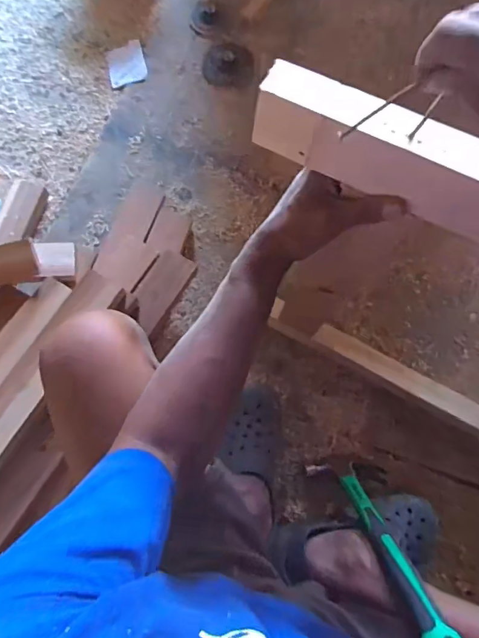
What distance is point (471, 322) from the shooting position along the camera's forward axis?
90.0 cm

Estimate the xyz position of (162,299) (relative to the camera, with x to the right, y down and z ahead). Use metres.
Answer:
(-0.133, -0.036, 0.762)

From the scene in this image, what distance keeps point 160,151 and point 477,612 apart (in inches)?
36.31

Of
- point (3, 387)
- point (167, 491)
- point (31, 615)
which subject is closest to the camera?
point (31, 615)

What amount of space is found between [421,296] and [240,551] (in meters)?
0.590

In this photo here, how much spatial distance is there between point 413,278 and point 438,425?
10.84 inches

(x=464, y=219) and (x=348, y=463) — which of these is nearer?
(x=348, y=463)

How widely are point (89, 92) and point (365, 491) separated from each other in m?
0.995

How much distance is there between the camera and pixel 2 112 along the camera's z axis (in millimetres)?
950

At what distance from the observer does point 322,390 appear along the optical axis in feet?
2.737

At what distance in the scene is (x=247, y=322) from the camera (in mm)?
444

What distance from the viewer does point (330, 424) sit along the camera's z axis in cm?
83.0

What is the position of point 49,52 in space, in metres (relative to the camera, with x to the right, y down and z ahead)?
(-0.456, -0.644, 1.010)

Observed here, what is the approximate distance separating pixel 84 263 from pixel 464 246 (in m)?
0.743

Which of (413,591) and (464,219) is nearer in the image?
(413,591)

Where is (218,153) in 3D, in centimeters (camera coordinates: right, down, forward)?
(-4.7, -36.3, 95.3)

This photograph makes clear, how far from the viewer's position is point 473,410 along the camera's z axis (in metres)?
0.783

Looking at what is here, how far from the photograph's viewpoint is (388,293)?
89.4 cm

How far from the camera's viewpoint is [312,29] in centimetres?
102.3

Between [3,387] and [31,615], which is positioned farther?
[3,387]

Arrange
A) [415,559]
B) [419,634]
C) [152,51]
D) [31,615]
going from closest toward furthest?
1. [31,615]
2. [419,634]
3. [415,559]
4. [152,51]

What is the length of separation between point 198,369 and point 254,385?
1.222 ft

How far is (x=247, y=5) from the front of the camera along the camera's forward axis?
1.022 metres
